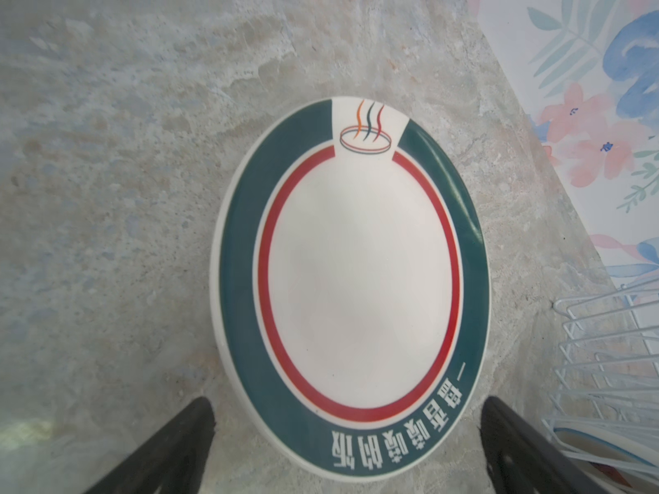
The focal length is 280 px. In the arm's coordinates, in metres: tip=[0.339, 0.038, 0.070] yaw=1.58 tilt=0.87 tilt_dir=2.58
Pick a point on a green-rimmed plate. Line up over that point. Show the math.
Green-rimmed plate: at (356, 278)
Where the gripper would land: (292, 389)
Offset right in the picture ~ 0.042 m
Offset up in the picture ~ 0.054 m
Picture right, in the arm's axes = (cos(yaw), sin(yaw)) = (cos(1.58), sin(1.58)) = (-0.009, 1.000)
Picture up, in the arm's axes = (-sin(yaw), cos(yaw)) = (-1.000, -0.009)
Move = offset right * picture right + offset up * picture up = 0.042 * (-0.009, 1.000) + 0.054 * (-1.000, -0.009) = (-0.054, 0.042) m
Target = tip + move = (0.339, 0.038) + (-0.054, 0.042) = (0.285, 0.080) m
Distance to move = sqrt((-0.054)**2 + 0.042**2) = 0.068 m
Lined up already (within 0.02 m)? 0.068 >= 0.02, so no
